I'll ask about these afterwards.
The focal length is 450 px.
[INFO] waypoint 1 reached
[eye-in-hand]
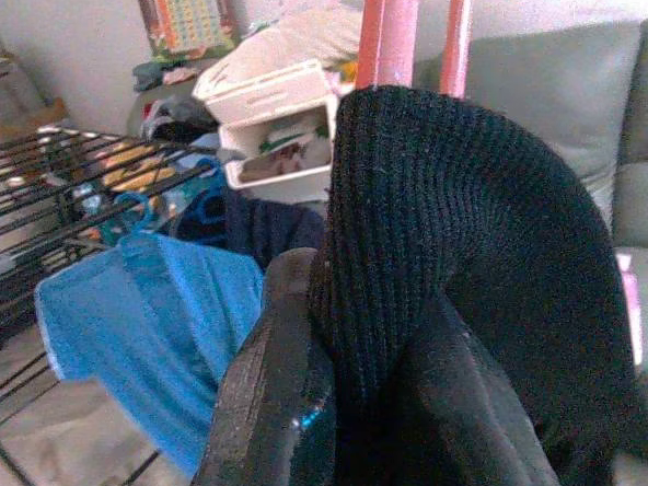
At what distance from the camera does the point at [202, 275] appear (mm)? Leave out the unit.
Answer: 850
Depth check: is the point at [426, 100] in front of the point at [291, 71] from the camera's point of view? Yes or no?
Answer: Yes.
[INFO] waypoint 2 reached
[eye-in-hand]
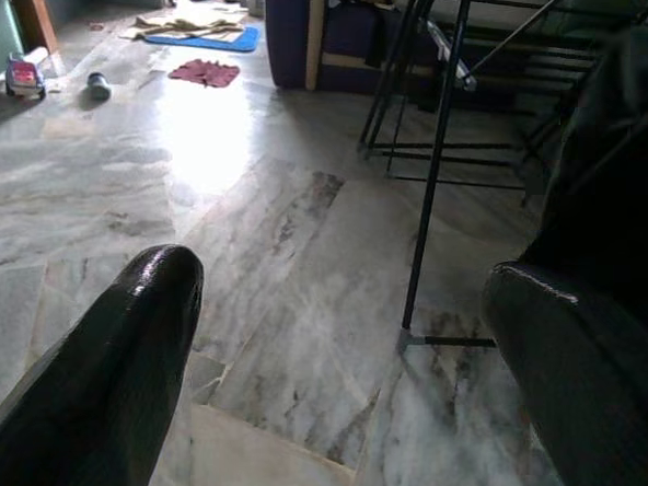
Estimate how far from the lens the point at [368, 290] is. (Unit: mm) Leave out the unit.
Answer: 1091
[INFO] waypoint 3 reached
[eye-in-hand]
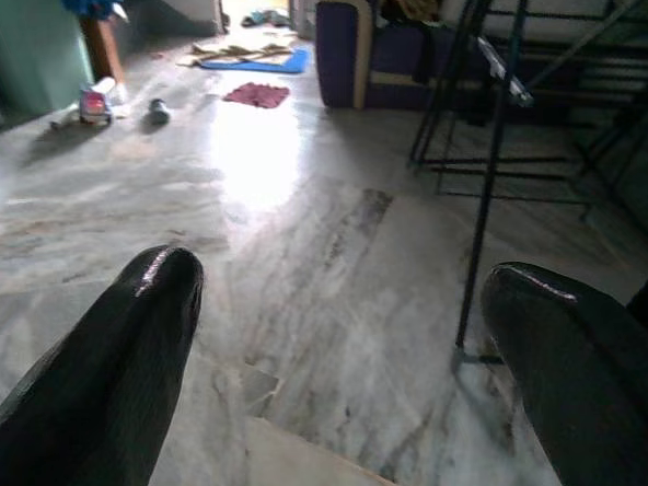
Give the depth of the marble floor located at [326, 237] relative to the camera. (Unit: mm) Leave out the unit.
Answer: 1281
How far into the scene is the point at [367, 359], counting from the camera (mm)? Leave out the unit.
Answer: 973
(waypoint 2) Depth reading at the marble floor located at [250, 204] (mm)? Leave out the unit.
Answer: 1289
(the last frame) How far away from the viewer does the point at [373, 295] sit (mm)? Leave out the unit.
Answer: 1114
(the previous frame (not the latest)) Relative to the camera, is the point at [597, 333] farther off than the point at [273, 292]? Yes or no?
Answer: No.
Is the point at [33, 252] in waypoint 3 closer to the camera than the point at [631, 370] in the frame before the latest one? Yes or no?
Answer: No.
